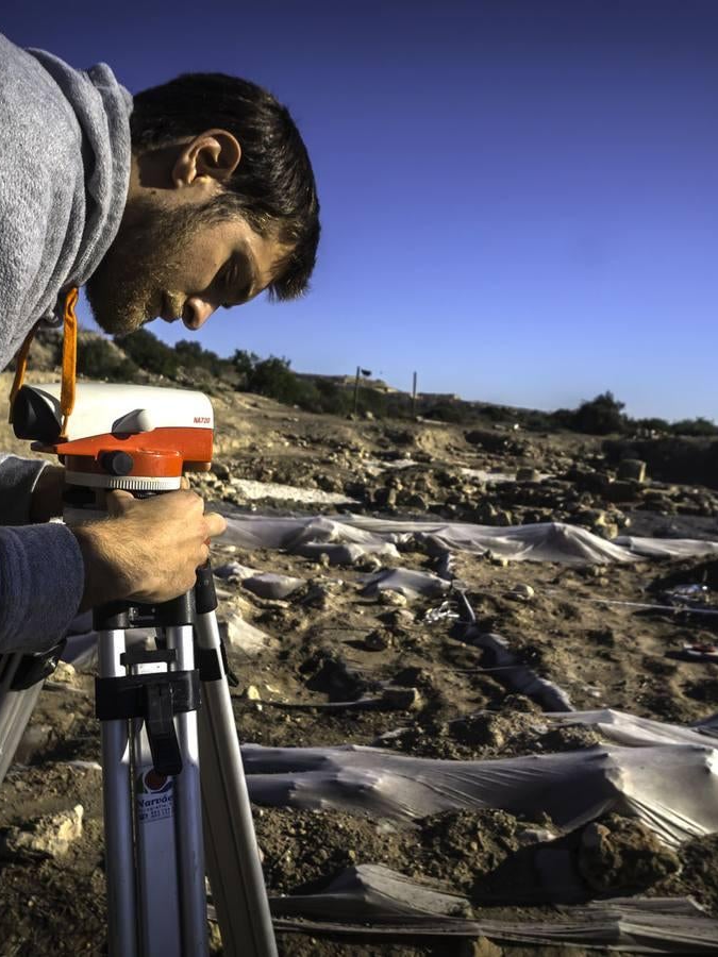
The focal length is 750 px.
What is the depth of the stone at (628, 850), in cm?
191.3
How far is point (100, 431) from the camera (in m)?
1.16
